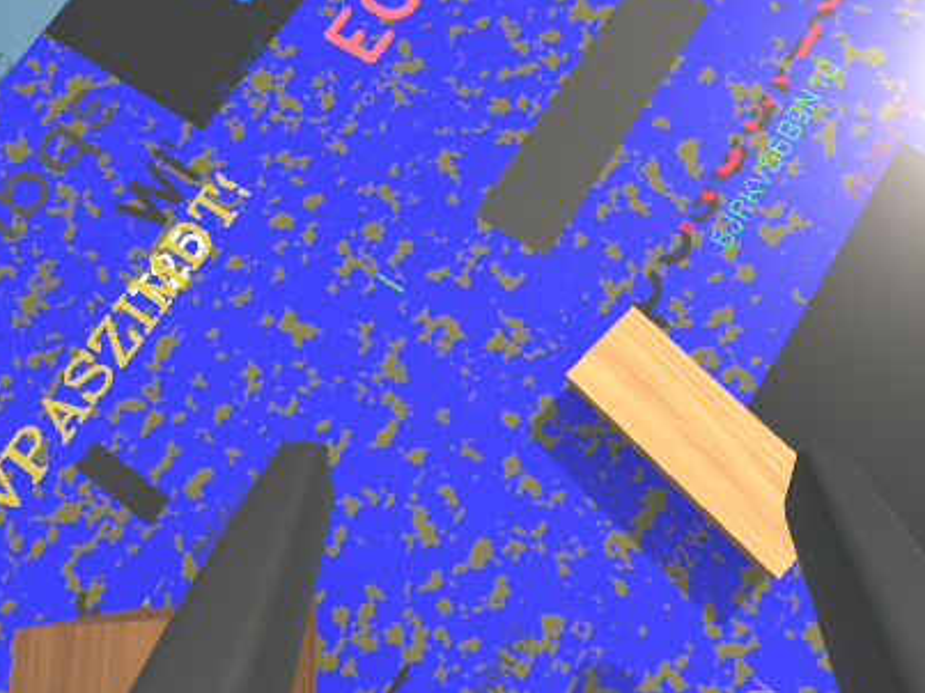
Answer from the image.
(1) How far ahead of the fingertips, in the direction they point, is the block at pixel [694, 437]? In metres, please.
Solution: The fingertips would come level with the block at pixel [694, 437] after a forward move of 0.036 metres.
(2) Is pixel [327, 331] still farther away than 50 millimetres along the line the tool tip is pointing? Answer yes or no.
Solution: yes
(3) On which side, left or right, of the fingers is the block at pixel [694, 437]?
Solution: Measured against the claw, the block at pixel [694, 437] lies right.
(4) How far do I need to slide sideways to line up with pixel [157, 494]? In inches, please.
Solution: Relative to the jaws, the side-to-side position of pixel [157, 494] is 3.9 inches left.
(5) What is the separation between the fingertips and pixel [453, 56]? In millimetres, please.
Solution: Distance from the claw tips to pixel [453, 56] is estimated at 140 millimetres.
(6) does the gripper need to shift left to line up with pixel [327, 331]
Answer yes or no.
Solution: yes
